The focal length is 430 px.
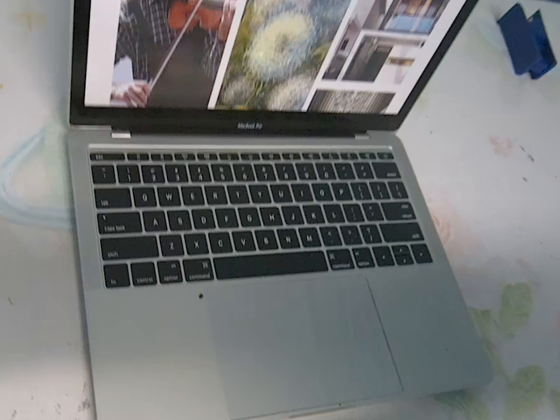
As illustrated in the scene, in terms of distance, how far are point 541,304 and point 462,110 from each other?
19.3 centimetres

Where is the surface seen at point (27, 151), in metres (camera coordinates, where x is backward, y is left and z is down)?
(-0.284, 0.183, -0.042)

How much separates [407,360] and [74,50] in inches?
12.51

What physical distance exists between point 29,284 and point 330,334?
0.218 meters

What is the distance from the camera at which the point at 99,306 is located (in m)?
0.259

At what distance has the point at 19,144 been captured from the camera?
0.283 metres

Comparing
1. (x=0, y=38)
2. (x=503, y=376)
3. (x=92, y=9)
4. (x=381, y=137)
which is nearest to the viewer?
(x=92, y=9)

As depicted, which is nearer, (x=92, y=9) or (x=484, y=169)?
(x=92, y=9)

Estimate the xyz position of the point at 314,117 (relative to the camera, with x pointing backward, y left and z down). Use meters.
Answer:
(-0.401, -0.022, -0.070)

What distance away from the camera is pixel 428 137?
0.497m

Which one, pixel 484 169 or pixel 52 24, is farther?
pixel 484 169

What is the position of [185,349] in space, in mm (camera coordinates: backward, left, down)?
(-276, 62, 87)

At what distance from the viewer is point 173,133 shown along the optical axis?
345mm

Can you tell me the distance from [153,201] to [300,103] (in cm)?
14.7

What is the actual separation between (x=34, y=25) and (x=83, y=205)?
6.54 inches

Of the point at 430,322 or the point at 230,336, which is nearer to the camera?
the point at 230,336

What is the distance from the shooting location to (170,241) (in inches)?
11.99

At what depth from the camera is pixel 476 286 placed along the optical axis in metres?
0.440

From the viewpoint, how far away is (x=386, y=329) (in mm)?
365

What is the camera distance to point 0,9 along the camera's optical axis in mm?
325

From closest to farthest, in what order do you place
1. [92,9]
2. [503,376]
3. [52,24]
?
[92,9]
[52,24]
[503,376]

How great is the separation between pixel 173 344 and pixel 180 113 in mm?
165

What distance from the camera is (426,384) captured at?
0.361m
